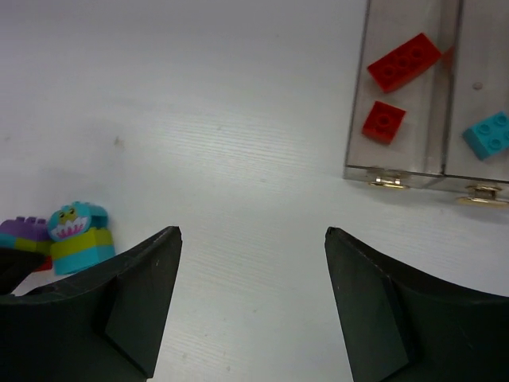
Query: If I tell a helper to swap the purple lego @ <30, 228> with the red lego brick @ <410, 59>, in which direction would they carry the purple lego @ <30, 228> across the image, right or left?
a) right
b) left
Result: a)
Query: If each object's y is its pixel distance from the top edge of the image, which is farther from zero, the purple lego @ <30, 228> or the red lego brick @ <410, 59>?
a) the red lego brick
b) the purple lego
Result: b)
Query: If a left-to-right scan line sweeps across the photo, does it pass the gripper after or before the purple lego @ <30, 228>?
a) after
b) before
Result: a)
